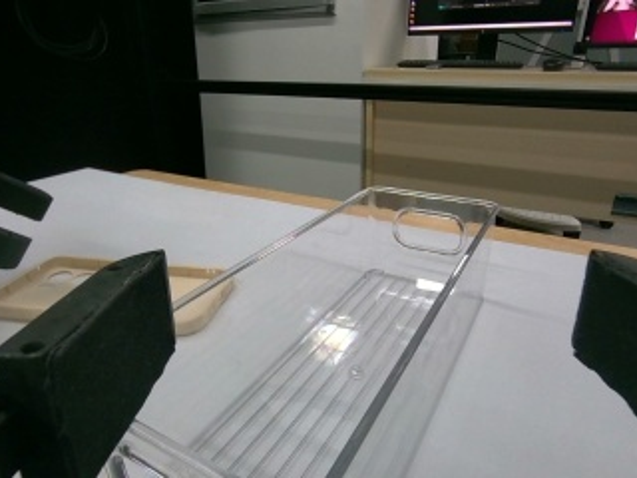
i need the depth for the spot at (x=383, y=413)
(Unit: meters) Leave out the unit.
0.13
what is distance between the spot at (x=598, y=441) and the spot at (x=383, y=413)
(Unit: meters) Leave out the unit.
0.14
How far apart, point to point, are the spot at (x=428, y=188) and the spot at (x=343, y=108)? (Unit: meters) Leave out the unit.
0.42
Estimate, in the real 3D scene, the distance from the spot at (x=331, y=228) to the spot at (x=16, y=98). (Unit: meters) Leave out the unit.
1.47
